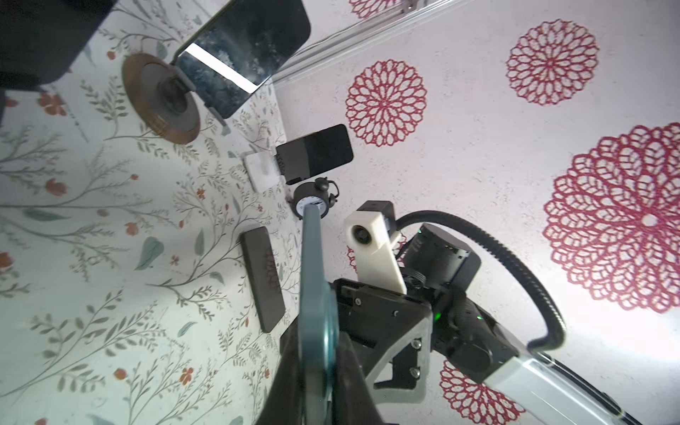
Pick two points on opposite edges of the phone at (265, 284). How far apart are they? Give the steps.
Physical size ≈ 14.6 cm
Edges: (252, 230), (275, 325)
Apparent size = √((275 - 252)² + (325 - 230)²) = 98 px
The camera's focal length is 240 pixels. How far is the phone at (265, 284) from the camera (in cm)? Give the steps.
Depth = focal length · physical size / apparent size = 240 · 14.6 / 98 = 35.8 cm
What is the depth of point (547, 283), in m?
0.573
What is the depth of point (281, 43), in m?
0.265
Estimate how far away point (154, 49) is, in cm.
28.4
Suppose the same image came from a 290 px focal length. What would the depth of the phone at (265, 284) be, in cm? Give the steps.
Depth = focal length · physical size / apparent size = 290 · 14.6 / 98 = 43.2 cm
